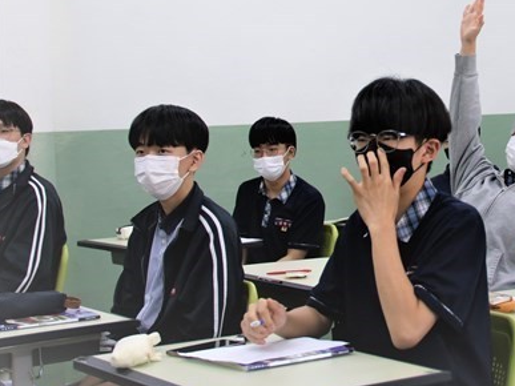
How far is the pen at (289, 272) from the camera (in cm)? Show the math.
Opposite edges: (266, 272), (312, 270)
Actual span parallel to the image plane ≈ 17.1 cm
Span in the image = √((312 − 266)² + (272 − 270)²) = 46 px
Focal length ≈ 1040 px
Depth = focal length × actual span / span in the image = 1040 × 17.1 / 46 = 386.6 cm
